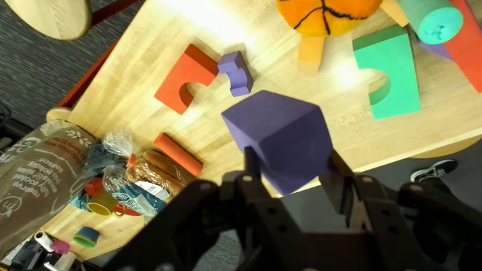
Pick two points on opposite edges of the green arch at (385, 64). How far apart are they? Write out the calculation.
Physical span ≈ 15.3 cm
Edges: (377, 30), (397, 115)
Span in pixels = √((397 - 377)² + (115 - 30)²) = 87 px
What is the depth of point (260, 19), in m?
0.467
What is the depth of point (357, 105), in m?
0.540
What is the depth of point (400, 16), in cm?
39.1
